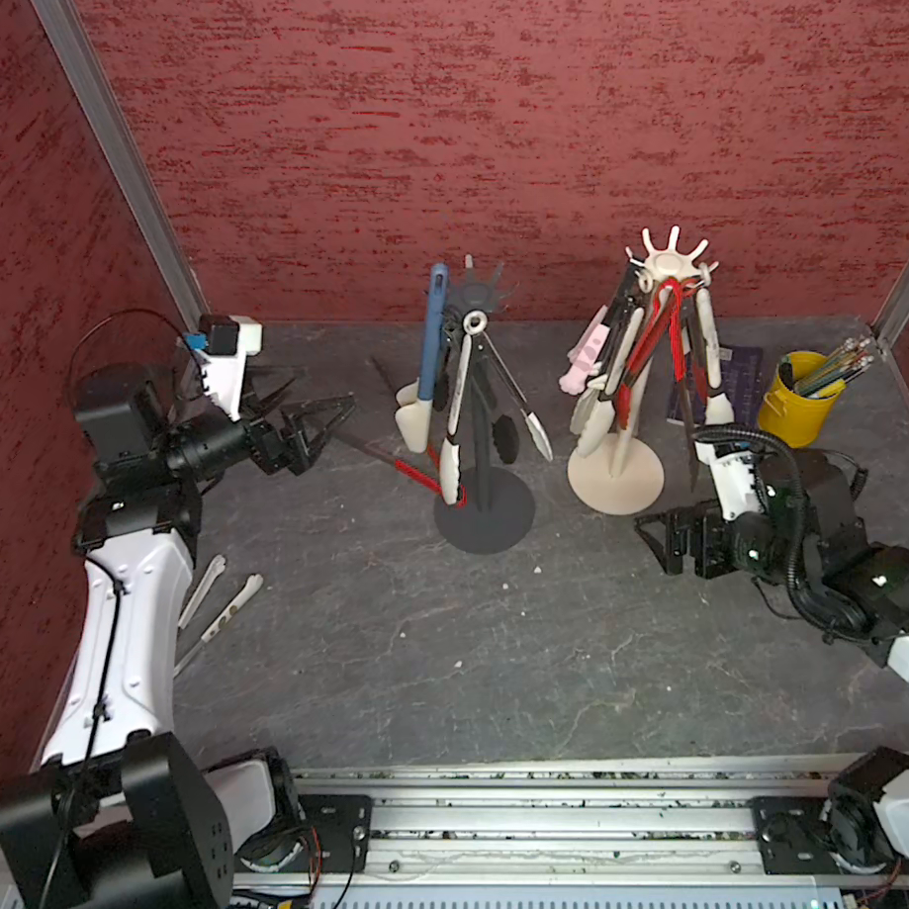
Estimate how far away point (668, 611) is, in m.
0.919
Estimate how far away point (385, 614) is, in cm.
91.1
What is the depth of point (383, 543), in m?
0.974
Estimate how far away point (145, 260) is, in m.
1.104
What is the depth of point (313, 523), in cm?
99.7
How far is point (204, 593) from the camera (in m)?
0.916
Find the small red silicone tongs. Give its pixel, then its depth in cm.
(674, 288), 70.5 cm
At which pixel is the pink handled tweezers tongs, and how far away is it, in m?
(584, 360), 0.800 m
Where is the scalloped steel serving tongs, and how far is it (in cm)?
(594, 409), 82.2 cm
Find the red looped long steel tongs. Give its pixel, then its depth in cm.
(683, 290), 72.2 cm
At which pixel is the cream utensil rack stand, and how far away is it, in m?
(615, 476), 1.038 m
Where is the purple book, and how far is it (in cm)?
(743, 372), 116.0 cm
